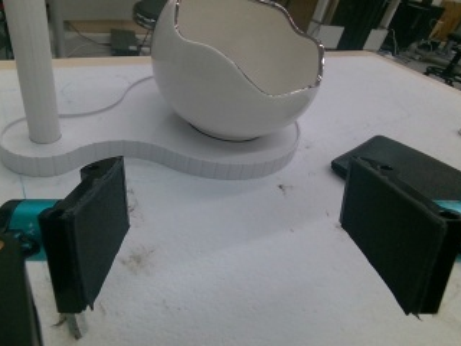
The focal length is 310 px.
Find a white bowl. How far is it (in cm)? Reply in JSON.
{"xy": [248, 90], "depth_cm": 20.0}
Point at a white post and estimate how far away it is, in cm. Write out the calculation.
Pixel: (30, 58)
Opposite edges: (17, 73), (51, 67)
Size in pixels = √((51 - 17)² + (73 - 67)²) = 35 px
Actual size ≈ 2.0 cm
Depth = focal length × actual size / size in pixels = 310 × 2.0 / 35 = 17.7 cm
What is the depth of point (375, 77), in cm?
52.1
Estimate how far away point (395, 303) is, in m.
0.181
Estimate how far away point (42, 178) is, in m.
0.208
